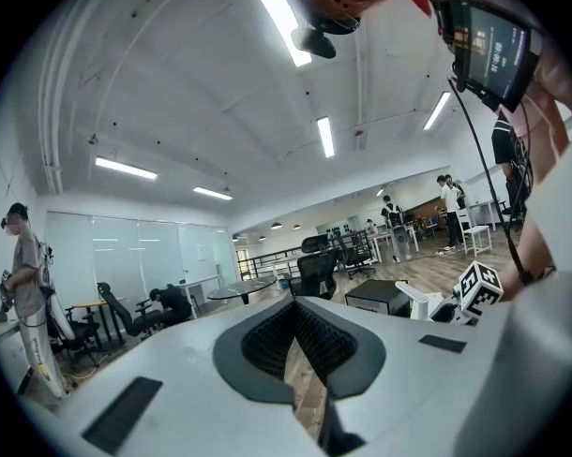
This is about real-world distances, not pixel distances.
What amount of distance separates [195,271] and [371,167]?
5971 mm

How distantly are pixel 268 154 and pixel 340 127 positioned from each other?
205.8 cm

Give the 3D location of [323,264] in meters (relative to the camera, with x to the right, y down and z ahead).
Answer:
(0.395, 0.388, 1.462)

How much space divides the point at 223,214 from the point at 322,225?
13.471 feet

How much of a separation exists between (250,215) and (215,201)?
1.461m

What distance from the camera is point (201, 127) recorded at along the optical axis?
233.5 cm

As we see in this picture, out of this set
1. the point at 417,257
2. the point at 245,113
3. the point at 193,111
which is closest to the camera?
the point at 193,111

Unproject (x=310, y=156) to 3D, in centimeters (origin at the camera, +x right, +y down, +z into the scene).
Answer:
(76.8, -225.9, 413.5)

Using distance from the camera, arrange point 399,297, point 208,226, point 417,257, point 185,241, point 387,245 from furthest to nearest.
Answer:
point 387,245 → point 208,226 → point 185,241 → point 417,257 → point 399,297

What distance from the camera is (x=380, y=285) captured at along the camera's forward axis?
41.69 inches

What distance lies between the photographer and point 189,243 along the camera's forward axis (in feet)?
12.059

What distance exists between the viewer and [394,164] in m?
3.385

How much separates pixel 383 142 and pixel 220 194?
16.757 ft

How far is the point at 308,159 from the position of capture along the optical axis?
4.281 meters

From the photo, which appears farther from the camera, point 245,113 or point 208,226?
point 208,226

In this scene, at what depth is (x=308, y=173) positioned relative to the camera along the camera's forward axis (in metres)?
4.352

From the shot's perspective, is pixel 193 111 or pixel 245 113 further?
pixel 245 113

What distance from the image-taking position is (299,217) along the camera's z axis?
6379mm

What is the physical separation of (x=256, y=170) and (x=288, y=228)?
2892 mm

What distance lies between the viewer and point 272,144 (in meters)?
3.409

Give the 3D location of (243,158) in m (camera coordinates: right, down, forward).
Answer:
(-1.209, -1.965, 3.690)

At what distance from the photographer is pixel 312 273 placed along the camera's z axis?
1496mm

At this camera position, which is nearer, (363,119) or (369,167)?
(363,119)
